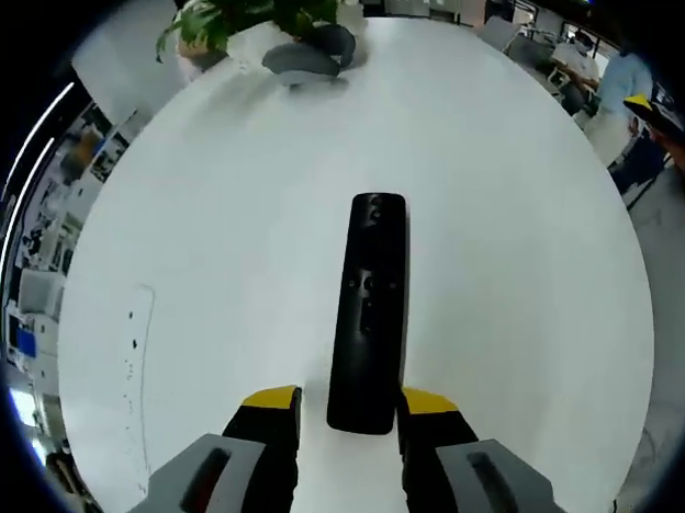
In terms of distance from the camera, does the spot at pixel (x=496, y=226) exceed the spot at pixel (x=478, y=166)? no
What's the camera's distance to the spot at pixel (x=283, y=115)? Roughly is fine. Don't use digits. two hundred fifty-two millimetres
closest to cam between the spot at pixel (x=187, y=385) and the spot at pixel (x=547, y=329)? the spot at pixel (x=547, y=329)
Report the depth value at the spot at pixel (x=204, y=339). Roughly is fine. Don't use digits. one hundred fifty-two millimetres
